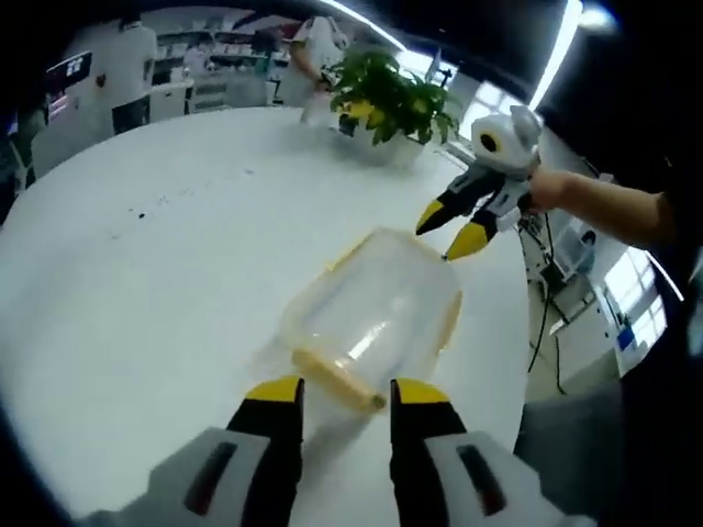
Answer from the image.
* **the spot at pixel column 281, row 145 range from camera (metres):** 0.495
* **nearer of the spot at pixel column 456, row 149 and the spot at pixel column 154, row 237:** spot at pixel column 154, row 237
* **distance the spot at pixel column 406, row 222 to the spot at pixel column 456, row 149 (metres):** 3.462
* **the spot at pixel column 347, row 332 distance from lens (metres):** 0.225
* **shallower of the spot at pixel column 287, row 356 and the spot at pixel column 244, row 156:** spot at pixel column 287, row 356
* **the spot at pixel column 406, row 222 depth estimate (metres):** 0.420
